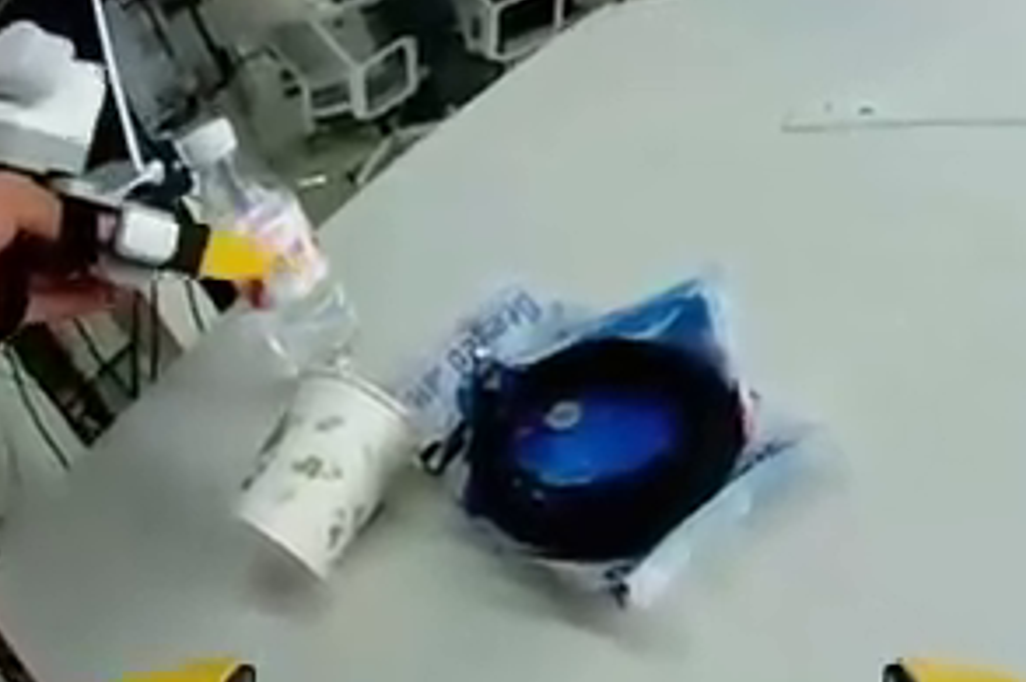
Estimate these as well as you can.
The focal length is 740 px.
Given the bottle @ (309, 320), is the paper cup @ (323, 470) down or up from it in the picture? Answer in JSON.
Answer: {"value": "down"}
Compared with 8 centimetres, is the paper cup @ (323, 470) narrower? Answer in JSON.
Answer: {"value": true}
